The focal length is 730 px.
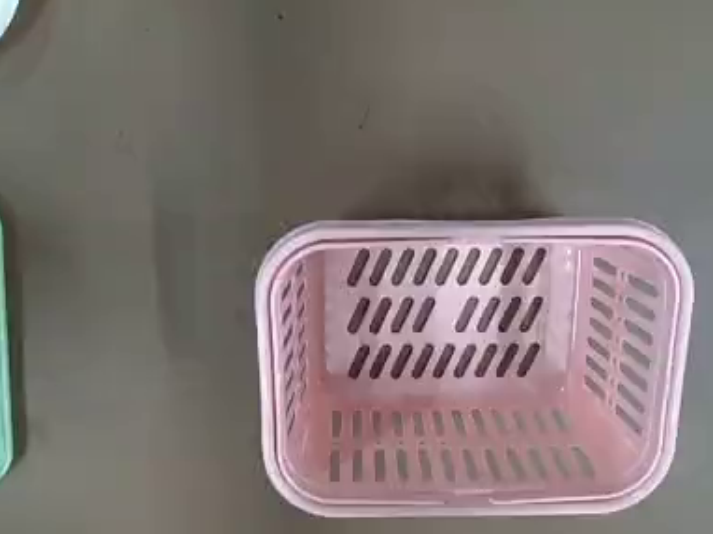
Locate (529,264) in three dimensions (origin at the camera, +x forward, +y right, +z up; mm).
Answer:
(597, 142, 2)

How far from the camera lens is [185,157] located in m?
0.582

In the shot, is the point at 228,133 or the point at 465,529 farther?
the point at 465,529

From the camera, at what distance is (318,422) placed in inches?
22.70

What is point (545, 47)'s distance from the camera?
0.562 meters

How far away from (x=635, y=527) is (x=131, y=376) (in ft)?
1.553

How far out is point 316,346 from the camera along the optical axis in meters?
0.599

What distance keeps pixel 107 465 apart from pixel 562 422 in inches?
15.72

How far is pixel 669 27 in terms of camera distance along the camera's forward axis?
557 mm

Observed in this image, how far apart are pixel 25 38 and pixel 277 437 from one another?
1.196 feet

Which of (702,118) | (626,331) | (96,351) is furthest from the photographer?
(96,351)

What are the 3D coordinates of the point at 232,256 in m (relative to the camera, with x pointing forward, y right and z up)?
(0.598, -0.102, 0.008)

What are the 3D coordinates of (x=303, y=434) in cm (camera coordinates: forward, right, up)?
(54.0, -4.0, -12.7)

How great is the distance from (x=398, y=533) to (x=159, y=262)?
323 mm

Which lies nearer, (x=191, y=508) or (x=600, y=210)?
(x=600, y=210)

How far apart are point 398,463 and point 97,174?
12.98 inches

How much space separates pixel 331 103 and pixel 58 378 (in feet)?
1.088

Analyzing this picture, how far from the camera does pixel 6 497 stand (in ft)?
2.123

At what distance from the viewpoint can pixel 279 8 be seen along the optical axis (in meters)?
0.559

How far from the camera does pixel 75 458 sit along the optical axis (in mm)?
638

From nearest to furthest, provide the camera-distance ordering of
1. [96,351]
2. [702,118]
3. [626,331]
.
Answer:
1. [626,331]
2. [702,118]
3. [96,351]

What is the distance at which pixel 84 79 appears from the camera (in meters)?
0.571
